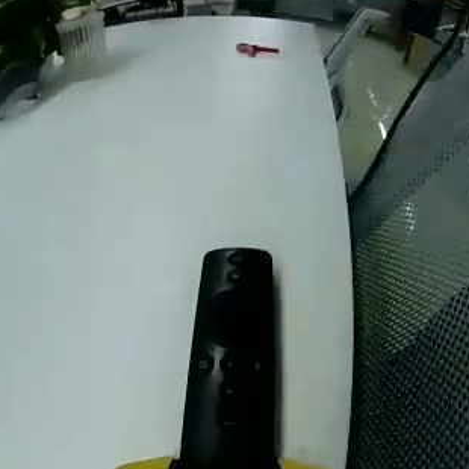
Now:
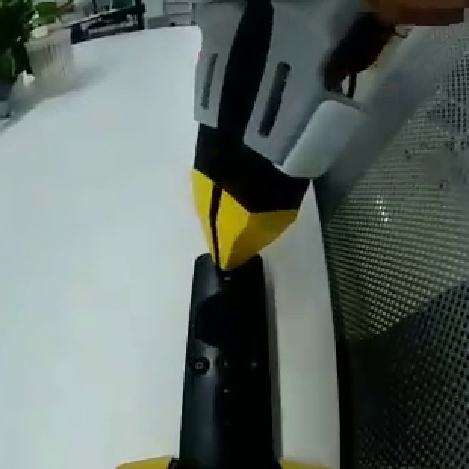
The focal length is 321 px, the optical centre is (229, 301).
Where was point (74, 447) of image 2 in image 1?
[71, 461]
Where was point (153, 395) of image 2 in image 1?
[156, 418]
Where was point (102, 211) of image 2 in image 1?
[121, 207]
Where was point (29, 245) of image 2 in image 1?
[42, 239]
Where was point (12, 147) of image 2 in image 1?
[37, 130]
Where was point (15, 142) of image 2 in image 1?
[40, 126]
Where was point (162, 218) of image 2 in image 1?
[184, 220]
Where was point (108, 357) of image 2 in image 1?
[112, 371]
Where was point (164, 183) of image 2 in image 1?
[189, 181]
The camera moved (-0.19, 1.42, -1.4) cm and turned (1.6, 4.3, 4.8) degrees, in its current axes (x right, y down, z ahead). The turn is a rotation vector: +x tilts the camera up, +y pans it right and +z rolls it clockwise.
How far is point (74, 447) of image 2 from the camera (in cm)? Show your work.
Same point in image 1: (71, 461)
Lens distortion: too large to triangulate
Depth by eye ≈ 12.6 cm
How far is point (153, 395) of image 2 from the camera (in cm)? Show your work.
Same point in image 1: (156, 418)
Lens distortion: too large to triangulate
Depth by eye ≈ 14.3 cm
